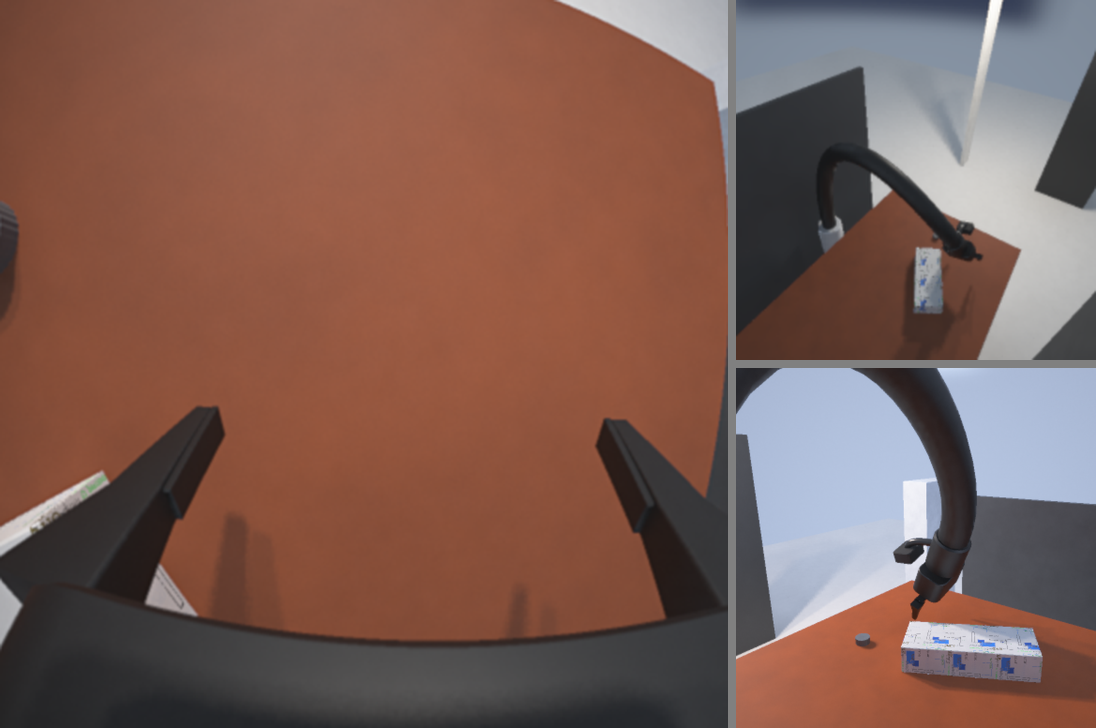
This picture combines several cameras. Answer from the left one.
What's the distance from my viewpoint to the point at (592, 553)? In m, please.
0.157
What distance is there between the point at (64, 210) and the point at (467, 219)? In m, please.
0.133
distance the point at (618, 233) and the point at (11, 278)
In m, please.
0.216
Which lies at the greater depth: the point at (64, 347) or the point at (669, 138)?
point at (669, 138)
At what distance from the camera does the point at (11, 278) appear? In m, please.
0.119
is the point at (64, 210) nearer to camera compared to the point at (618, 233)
Yes
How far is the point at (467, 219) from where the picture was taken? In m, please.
0.140
